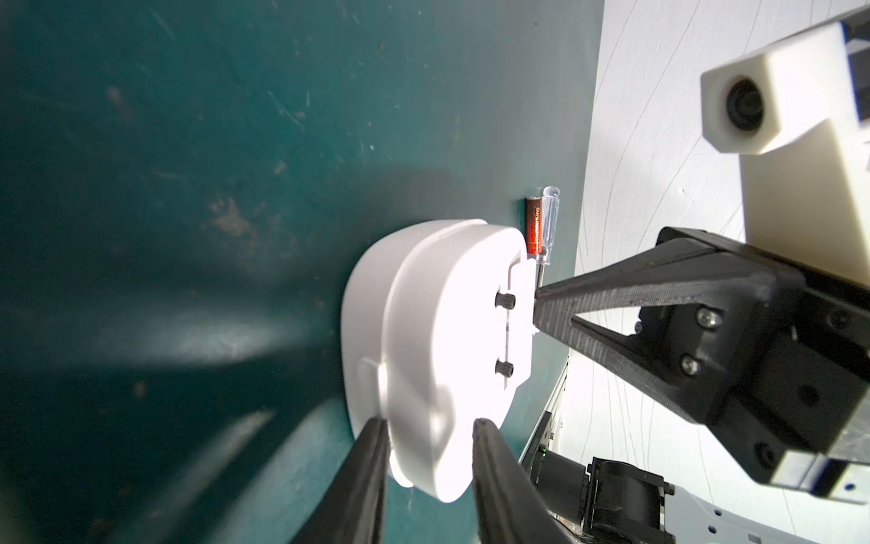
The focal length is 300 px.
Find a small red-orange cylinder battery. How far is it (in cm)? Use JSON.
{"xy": [533, 202], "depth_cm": 26.1}
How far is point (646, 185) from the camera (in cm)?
54.5
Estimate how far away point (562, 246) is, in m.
0.43
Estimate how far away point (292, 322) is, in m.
0.09
